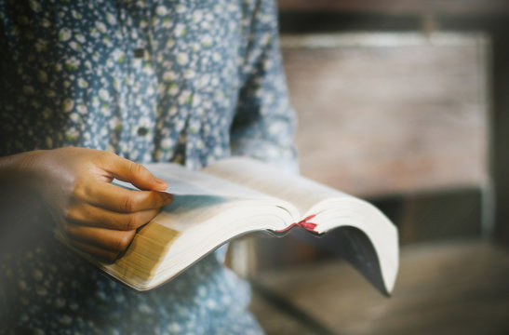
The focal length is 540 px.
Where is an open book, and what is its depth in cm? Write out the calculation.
Pixel: (252, 210)
Endpoints: (90, 258), (389, 221)
Apparent span = √((389 - 90)² + (258 - 221)²) = 301 px
Physical span ≈ 25.0 cm
Distance from the camera = focal length · physical span / apparent span = 540 · 25.0 / 301 = 44.9 cm
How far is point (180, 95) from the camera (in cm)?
59.2
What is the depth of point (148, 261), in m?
0.408
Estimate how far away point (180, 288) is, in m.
0.609
